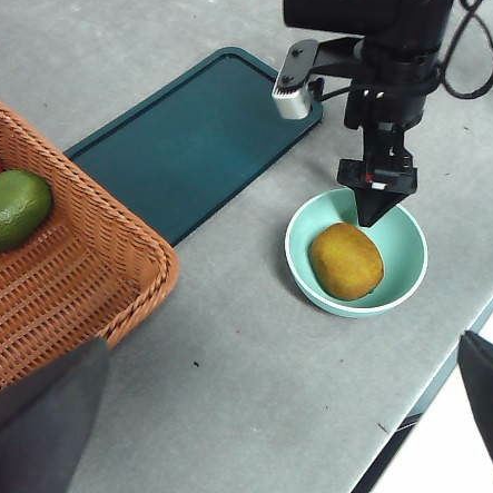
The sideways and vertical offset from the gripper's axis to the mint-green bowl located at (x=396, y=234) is 4.0 in to the right and 3.9 in down.
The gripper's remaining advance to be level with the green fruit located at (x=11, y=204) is 12.0 in.
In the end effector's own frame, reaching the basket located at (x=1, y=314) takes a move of 9.5 in to the left, 5.9 in down and 10.7 in forward.
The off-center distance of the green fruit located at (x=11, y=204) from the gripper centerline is 9.2 in to the left.
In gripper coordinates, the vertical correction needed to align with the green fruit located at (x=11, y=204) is 2.4 in down.
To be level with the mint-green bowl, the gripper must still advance 13.0 in.
